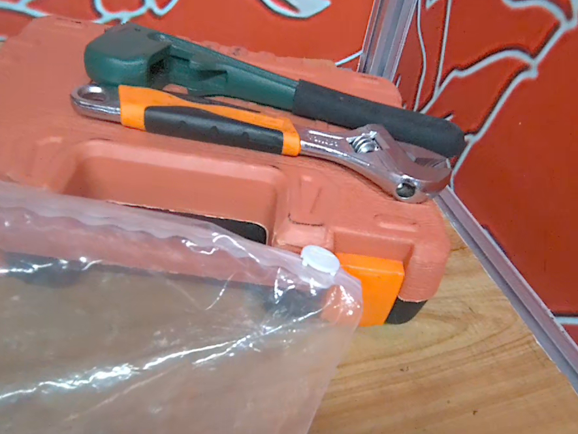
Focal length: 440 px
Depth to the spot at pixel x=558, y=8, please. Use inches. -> 12.0 in
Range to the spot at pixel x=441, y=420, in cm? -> 20.0 cm
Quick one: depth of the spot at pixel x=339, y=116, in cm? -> 27.0 cm
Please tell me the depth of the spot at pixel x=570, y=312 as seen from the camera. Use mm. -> 301 mm
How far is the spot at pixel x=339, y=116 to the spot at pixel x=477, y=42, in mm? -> 196 mm
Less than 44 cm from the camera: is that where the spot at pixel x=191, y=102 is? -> yes
